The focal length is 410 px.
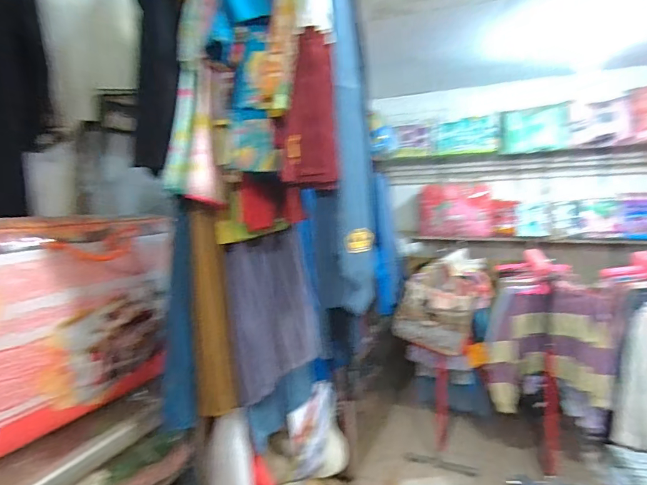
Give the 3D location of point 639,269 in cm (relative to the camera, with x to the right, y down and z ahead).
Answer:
(177.3, 15.3, 228.2)

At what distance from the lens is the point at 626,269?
236.6cm

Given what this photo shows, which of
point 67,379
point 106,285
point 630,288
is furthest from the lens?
point 630,288

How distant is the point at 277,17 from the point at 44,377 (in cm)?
82.9

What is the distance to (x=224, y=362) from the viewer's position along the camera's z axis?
867mm

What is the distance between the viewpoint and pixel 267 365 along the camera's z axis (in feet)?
3.422

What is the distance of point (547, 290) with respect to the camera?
1908 mm

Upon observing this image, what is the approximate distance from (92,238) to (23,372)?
0.968 ft

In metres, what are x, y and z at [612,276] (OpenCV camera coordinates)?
(1.690, 0.199, 2.377)

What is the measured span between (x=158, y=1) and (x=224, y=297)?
59.7 cm

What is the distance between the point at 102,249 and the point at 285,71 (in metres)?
0.575

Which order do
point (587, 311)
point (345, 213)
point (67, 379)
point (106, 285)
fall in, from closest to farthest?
point (345, 213) < point (67, 379) < point (106, 285) < point (587, 311)

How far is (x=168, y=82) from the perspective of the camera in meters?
0.774

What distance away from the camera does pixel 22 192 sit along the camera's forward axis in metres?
1.038

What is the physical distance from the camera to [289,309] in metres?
1.119

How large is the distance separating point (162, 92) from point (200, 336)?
49.6cm

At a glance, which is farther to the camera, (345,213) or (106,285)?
(106,285)

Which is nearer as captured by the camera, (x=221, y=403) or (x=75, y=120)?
(x=221, y=403)

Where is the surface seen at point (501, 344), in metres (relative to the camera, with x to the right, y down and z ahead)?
(0.937, 0.535, 2.138)

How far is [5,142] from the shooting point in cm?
98.5

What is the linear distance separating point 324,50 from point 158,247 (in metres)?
0.630

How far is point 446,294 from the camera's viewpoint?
2095mm

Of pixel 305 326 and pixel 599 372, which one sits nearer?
pixel 305 326
